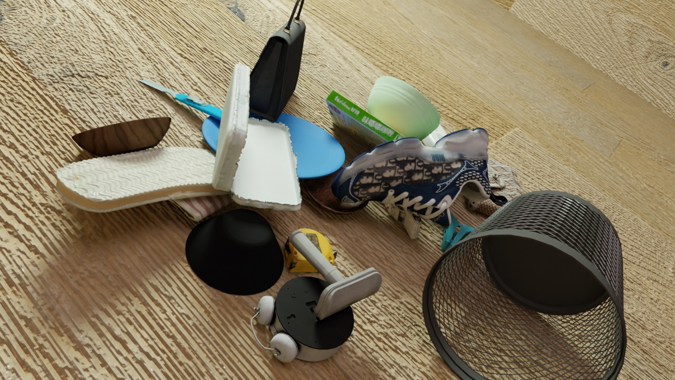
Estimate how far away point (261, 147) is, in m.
0.58
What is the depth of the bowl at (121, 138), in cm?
61.5
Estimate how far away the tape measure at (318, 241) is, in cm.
63.8
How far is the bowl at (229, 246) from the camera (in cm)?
58.7
